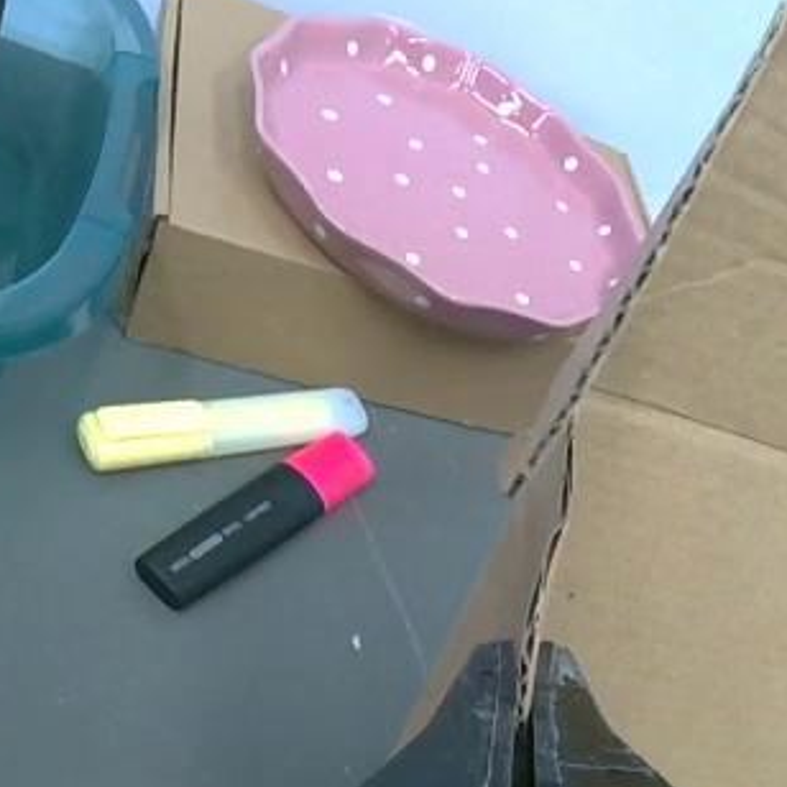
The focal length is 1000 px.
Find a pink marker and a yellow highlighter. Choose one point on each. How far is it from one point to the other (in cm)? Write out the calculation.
Pink marker: at (295, 491), depth ≈ 38.7 cm
Yellow highlighter: at (154, 433), depth ≈ 37.0 cm
Difference in the image plane ≈ 5.3 cm
Depth difference = 38.7 - 37.0 = 1.7 cm
Straight-line distance = sqrt(difference in the image plane^2 + depth difference^2) = sqrt(5.3^2 + 1.7^2) = 5.6 cm
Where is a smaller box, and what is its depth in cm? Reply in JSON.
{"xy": [238, 287], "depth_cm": 39.6}
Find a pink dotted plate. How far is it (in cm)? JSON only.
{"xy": [438, 182], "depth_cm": 45.3}
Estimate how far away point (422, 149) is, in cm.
46.2
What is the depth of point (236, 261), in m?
0.386
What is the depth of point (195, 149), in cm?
39.8
